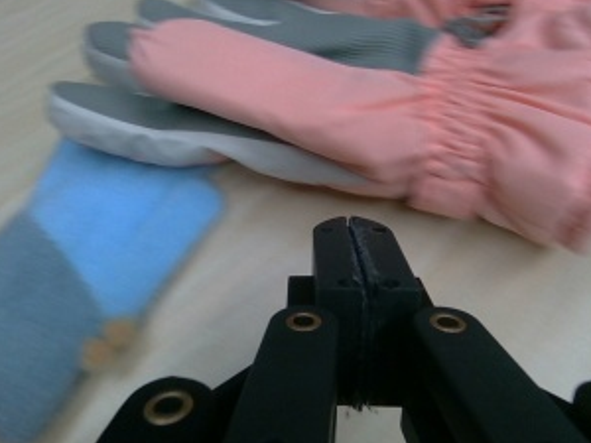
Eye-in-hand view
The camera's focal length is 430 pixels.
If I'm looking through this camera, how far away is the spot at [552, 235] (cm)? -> around 13.2 cm
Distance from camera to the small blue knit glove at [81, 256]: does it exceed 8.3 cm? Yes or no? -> yes
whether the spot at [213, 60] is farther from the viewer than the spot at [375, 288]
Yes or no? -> yes
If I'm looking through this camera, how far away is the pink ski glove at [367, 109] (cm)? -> around 14.2 cm
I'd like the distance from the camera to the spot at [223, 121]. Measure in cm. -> around 16.2 cm
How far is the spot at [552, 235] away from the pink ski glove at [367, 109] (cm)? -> around 7.2 cm
